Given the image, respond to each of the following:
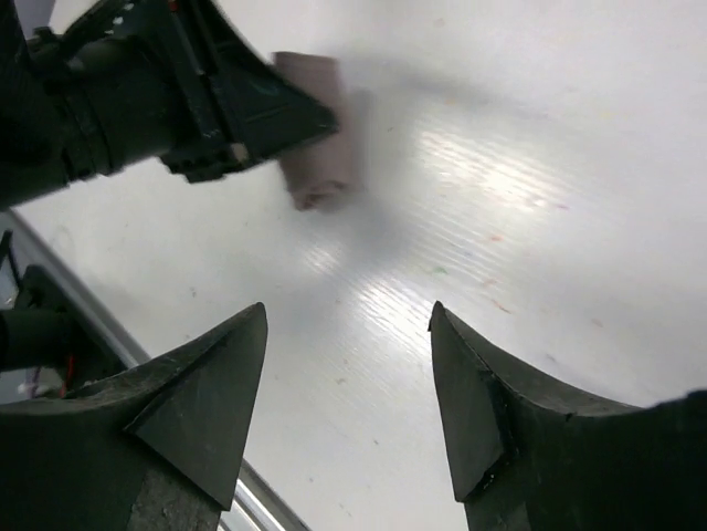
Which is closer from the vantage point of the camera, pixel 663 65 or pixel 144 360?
pixel 663 65

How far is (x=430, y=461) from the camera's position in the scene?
28.0cm

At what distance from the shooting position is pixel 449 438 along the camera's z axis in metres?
0.118

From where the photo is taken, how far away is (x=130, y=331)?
0.432 meters

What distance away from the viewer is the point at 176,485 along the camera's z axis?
80 mm

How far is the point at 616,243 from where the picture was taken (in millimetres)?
236

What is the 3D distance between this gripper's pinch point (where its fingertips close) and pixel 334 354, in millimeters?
176

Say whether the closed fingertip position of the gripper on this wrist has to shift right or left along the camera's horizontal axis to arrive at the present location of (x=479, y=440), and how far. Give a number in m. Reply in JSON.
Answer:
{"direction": "right", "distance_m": 0.029}

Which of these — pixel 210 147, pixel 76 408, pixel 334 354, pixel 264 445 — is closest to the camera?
pixel 76 408

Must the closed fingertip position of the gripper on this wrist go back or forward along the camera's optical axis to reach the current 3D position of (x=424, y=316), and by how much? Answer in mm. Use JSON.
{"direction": "forward", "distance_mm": 138}

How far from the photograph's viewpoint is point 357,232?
1.029 ft

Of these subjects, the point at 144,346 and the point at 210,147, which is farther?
the point at 144,346

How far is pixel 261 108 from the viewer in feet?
0.804

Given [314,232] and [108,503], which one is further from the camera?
[314,232]

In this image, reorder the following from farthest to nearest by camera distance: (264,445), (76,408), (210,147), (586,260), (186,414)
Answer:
(264,445), (586,260), (210,147), (186,414), (76,408)

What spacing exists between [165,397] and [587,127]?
256mm

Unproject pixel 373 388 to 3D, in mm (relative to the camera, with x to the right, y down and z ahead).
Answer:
(8, 87, 302)

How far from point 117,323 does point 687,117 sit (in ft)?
1.621

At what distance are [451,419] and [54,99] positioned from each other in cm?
19.7

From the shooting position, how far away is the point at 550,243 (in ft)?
0.829

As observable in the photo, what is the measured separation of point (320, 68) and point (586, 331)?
0.234 m

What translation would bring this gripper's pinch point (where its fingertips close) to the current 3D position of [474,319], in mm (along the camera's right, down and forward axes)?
(75, 16, 122)

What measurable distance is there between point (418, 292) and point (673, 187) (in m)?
0.153

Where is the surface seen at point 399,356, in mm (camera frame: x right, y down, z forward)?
(25, 63, 294)

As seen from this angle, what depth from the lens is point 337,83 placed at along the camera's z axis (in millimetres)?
301

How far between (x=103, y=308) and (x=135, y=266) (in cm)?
6.9

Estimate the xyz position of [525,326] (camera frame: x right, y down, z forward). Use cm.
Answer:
(9.7, 3.8, 25.7)
